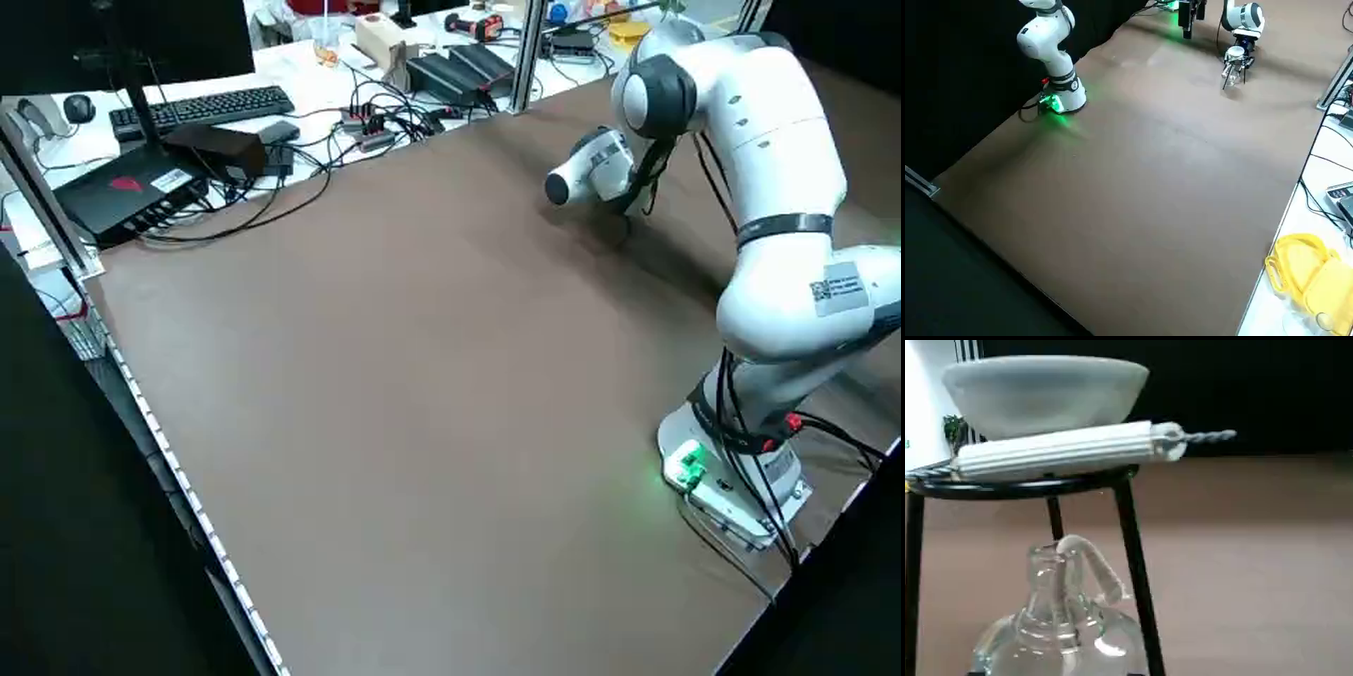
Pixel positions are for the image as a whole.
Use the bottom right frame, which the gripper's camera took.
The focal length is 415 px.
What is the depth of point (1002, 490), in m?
0.115
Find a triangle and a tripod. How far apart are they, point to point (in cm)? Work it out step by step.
Triangle: pixel (1066, 451), depth ≈ 11.5 cm
Tripod: pixel (1023, 487), depth ≈ 11.5 cm
Gap across the image ≈ 1.6 cm
Depth gap = 11.5 - 11.5 = 0.0 cm
Straight-line distance = √(gap across the image² + depth gap²) = √(1.6² + 0.0²) = 1.6 cm
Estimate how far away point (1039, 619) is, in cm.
17.2
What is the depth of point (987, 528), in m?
0.567
